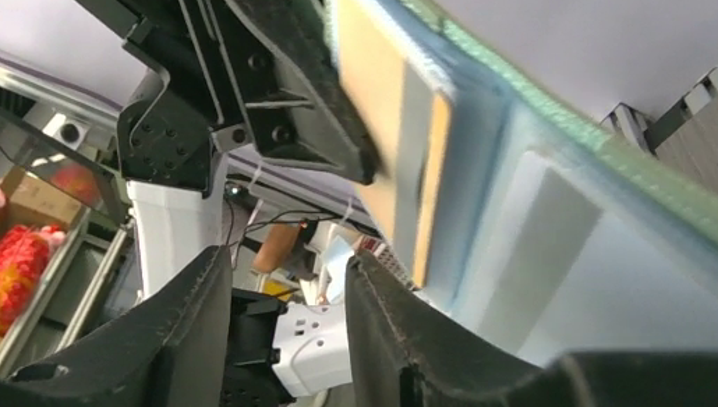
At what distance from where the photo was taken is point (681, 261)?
0.111 m

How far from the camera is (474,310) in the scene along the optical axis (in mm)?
177

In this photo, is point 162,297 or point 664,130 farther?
point 664,130

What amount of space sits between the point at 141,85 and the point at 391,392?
29.8 cm

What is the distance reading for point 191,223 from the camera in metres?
0.382

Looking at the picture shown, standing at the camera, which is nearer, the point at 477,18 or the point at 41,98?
the point at 477,18

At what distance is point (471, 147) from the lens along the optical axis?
13.8 cm

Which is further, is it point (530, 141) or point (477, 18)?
point (477, 18)

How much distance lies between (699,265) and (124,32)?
0.287 m

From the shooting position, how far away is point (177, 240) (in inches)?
15.44

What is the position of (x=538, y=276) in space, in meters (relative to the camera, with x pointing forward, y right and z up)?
(0.147, 0.042, -0.017)

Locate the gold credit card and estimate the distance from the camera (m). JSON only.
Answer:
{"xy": [386, 74], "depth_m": 0.150}

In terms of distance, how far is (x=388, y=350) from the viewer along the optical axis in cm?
8.5

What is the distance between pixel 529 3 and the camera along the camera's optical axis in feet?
2.056

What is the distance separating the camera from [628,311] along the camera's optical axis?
0.418 ft

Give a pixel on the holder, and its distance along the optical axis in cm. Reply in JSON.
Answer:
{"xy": [619, 212], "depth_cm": 11.9}

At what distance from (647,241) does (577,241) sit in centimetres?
1.7

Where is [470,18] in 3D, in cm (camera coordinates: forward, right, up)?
(64.2, 11.6, 19.4)

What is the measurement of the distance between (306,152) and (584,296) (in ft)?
0.386
